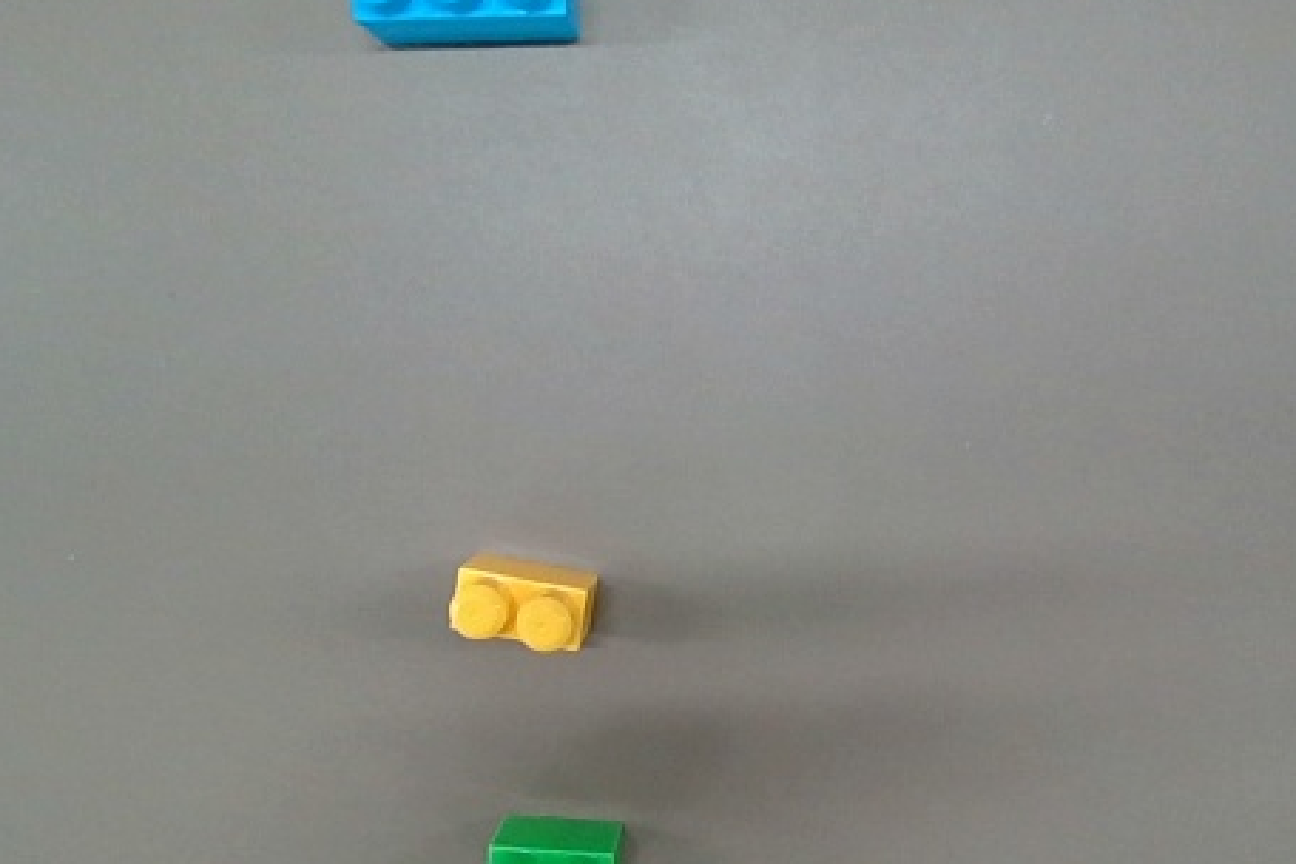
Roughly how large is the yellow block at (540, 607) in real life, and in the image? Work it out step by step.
Actual size ≈ 6.3 cm
Endpoints: (455, 591), (589, 616)
Size in pixels = sqrt((589 - 455)^2 + (616 - 591)^2) = 136 px
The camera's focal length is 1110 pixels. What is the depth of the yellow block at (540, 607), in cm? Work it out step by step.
Depth = focal length * actual size / size in pixels = 1110 * 6.3 / 136 = 51.4 cm
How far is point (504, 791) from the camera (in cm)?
58.2
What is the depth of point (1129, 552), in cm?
56.3
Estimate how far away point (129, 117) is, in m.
0.53
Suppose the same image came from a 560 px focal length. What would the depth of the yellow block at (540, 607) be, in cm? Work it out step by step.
Depth = focal length * actual size / size in pixels = 560 * 6.3 / 136 = 25.9 cm
